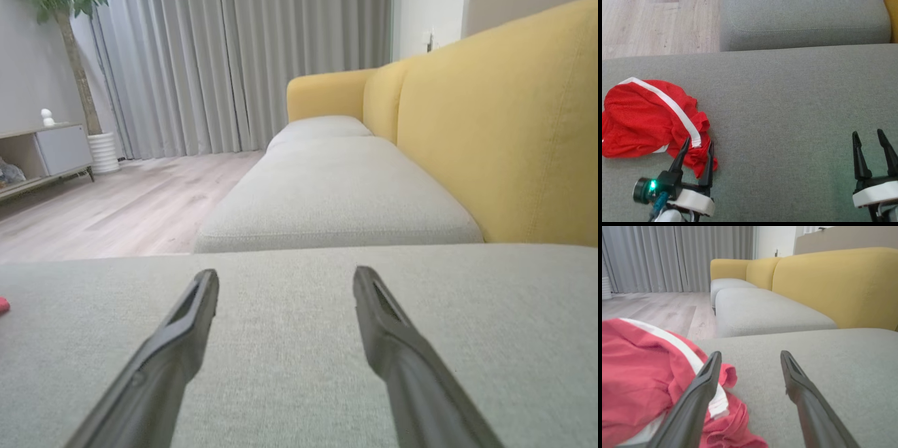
Input: Tell me how far into the scene point (123, 303) sits, measured from the camera.
Output: Its depth is about 332 mm.
Input: How far away from the viewer does point (360, 76) sit?
Output: It's roughly 2597 mm from the lens.
Input: How far back from the lens is point (184, 109)?
Output: Approximately 3572 mm.
Input: How far is point (575, 5) from where the picture was taken?
Output: It's about 512 mm away.
Input: Find the difference in distance from the camera, point (197, 50) versus point (574, 194).
Output: Looks like 2868 mm.
Input: the camera and point (306, 286) more than 740 mm apart?
Output: No
